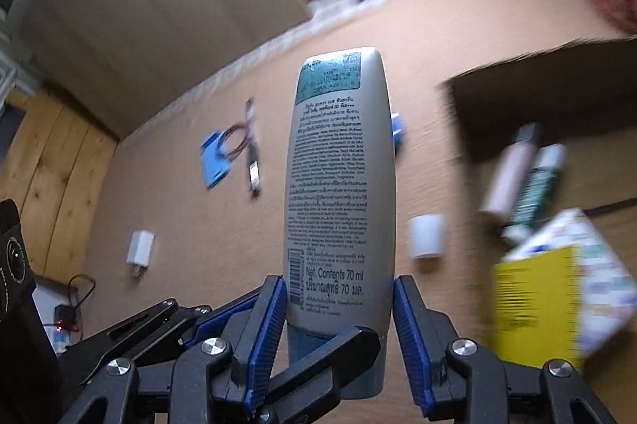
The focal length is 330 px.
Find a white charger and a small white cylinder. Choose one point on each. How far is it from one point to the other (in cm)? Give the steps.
White charger: at (140, 251), depth ≈ 38.7 cm
Small white cylinder: at (425, 237), depth ≈ 21.7 cm
Offset across the image ≈ 33.1 cm
Depth offset = 38.7 - 21.7 = 17.0 cm
Straight-line distance = sqrt(offset across the image^2 + depth offset^2) = sqrt(33.1^2 + 17.0^2) = 37.2 cm
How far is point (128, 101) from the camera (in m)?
0.567
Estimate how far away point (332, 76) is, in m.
0.126
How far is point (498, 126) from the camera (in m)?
0.221
